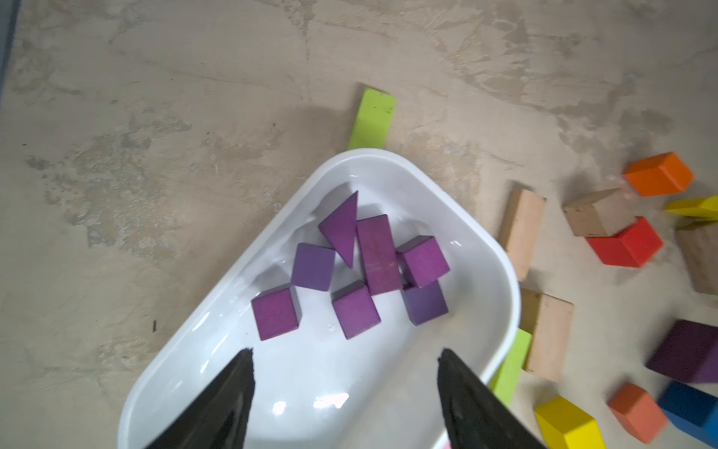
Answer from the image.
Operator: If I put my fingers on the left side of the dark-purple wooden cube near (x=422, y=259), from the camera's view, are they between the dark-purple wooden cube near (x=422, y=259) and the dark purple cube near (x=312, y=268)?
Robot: Yes.
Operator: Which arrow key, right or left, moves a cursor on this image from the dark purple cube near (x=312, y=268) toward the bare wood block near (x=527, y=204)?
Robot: Right.
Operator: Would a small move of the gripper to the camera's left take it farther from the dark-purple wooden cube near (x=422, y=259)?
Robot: Yes.
